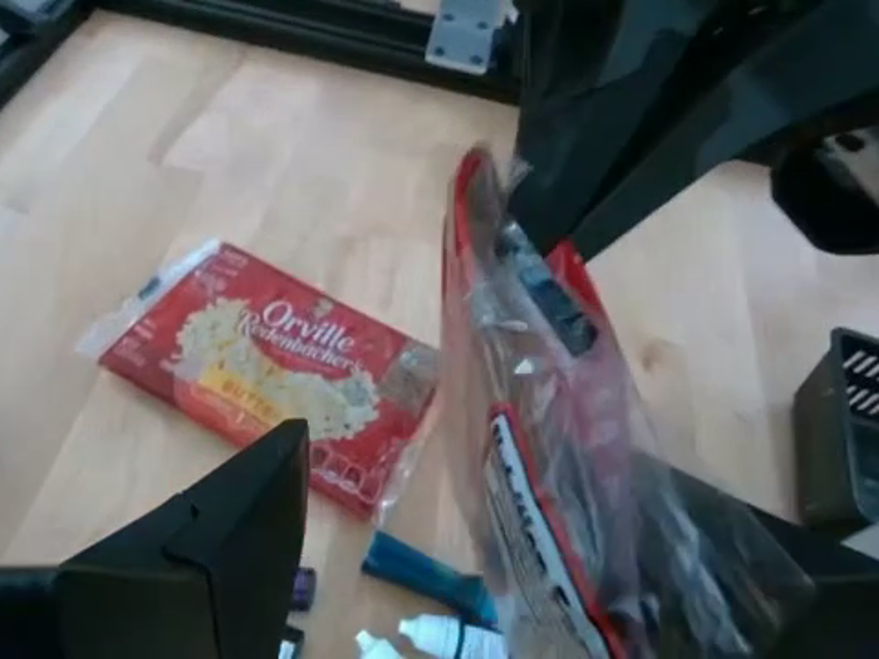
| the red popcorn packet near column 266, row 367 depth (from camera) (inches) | 12.2 |
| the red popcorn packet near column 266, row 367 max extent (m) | 0.172 |
